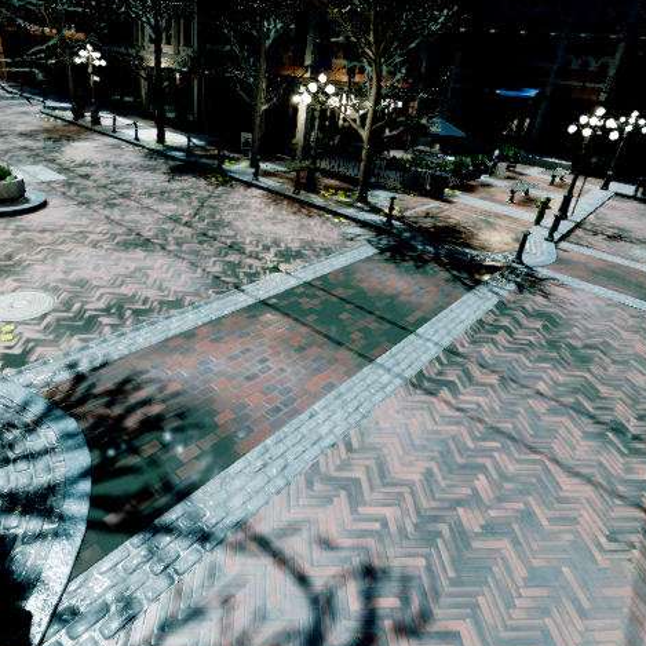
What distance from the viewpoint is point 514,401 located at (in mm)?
6590

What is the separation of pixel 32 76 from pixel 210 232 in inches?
1320

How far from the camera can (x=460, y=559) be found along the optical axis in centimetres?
440

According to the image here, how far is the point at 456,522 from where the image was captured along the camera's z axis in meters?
4.74

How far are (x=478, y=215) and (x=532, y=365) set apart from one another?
8901 mm

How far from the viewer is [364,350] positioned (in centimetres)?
720

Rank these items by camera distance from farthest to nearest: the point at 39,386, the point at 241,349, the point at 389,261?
the point at 389,261, the point at 241,349, the point at 39,386

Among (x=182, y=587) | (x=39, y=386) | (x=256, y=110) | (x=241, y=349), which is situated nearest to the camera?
(x=182, y=587)

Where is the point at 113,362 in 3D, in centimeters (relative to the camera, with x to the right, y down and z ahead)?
(-293, 54, 611)

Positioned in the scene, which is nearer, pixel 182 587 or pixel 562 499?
pixel 182 587

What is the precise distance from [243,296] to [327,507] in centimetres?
453

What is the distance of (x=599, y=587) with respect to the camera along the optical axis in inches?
172

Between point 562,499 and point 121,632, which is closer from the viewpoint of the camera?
point 121,632

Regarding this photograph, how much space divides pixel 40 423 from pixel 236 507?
2486mm

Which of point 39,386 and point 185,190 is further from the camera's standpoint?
point 185,190

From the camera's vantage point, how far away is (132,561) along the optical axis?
393cm

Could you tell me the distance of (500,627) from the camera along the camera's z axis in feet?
12.9

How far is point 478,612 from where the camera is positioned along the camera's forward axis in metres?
4.02

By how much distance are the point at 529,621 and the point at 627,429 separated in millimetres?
3588

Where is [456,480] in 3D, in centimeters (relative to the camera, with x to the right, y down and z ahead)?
(150, 175, 521)

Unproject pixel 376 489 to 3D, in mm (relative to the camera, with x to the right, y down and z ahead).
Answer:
(568, 1769, 4942)

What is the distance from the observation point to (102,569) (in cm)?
384

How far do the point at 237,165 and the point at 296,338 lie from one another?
39.8ft
